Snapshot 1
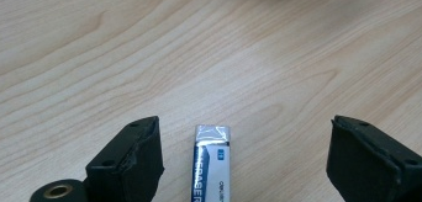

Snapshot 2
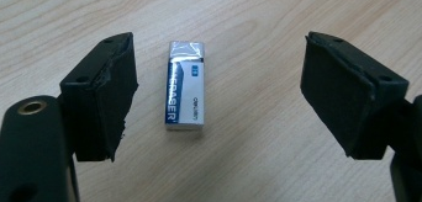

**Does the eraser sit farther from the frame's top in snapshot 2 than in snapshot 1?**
No

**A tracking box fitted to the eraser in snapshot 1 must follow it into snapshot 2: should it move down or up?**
Up

